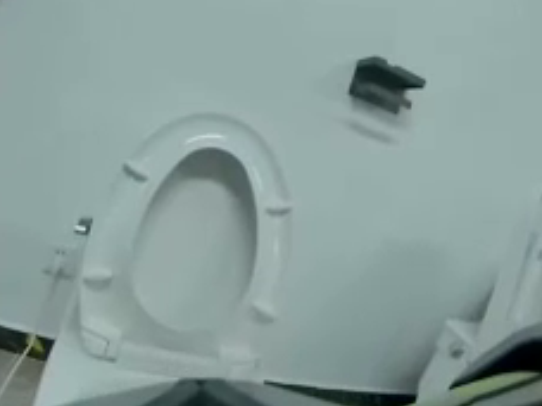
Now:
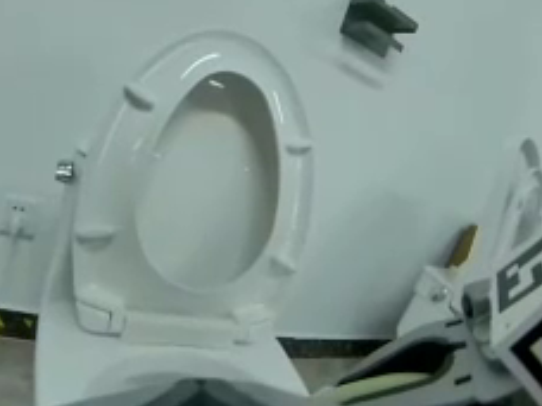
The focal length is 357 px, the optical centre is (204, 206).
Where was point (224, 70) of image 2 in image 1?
[208, 146]
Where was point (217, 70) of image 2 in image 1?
[202, 146]
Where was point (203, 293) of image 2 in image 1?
[185, 331]
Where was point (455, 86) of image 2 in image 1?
[476, 136]
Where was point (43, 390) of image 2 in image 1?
[43, 392]
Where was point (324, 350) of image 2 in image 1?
[346, 401]
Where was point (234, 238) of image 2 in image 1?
[221, 287]
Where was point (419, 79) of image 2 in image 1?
[433, 132]
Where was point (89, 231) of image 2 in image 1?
[92, 274]
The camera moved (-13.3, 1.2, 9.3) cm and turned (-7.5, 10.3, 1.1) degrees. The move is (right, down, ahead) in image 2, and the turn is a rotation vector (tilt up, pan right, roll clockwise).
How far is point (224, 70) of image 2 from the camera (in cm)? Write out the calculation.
Same point in image 1: (208, 146)
Lens distortion: too large to triangulate
Estimated depth ≈ 48.5 cm
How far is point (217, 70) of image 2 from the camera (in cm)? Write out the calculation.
Same point in image 1: (202, 146)
Lens distortion: too large to triangulate
Estimated depth ≈ 48.1 cm
